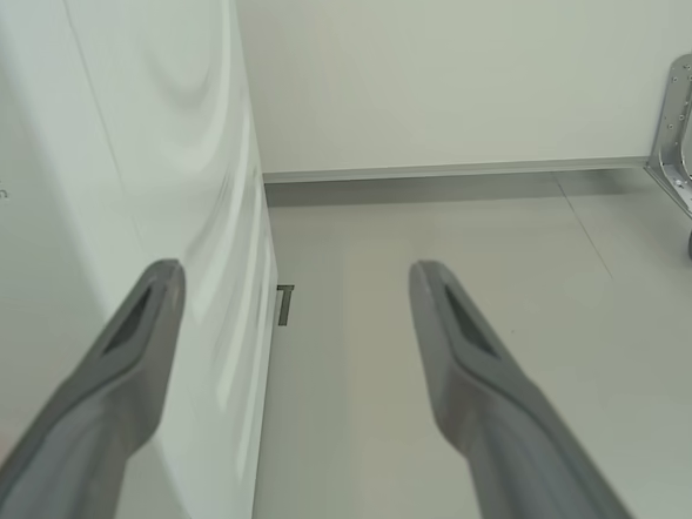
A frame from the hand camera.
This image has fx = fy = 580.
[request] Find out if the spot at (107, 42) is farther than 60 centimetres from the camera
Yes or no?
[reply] No.
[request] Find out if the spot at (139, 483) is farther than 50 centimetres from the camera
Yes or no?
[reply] No.
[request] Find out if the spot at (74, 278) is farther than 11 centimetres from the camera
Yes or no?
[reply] Yes.
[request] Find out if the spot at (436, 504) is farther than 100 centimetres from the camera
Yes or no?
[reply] No.
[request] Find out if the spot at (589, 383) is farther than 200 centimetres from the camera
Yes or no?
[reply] No.
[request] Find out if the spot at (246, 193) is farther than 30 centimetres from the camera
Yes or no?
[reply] Yes.
